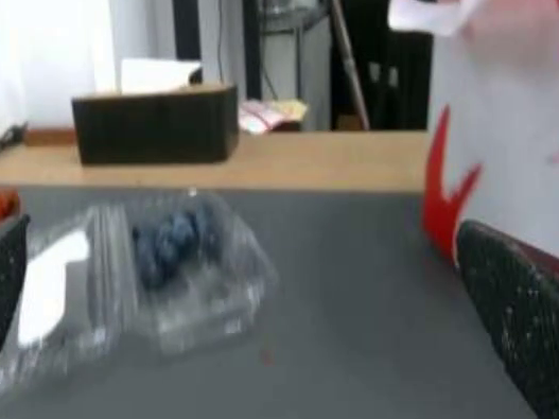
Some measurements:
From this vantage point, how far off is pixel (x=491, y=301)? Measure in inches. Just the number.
4.6
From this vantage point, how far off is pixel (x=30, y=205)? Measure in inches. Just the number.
24.0
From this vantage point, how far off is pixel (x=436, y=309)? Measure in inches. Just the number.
15.3
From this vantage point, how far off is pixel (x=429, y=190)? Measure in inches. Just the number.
18.3
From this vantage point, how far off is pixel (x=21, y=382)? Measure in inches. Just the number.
12.6
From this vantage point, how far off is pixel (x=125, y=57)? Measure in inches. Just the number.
36.3
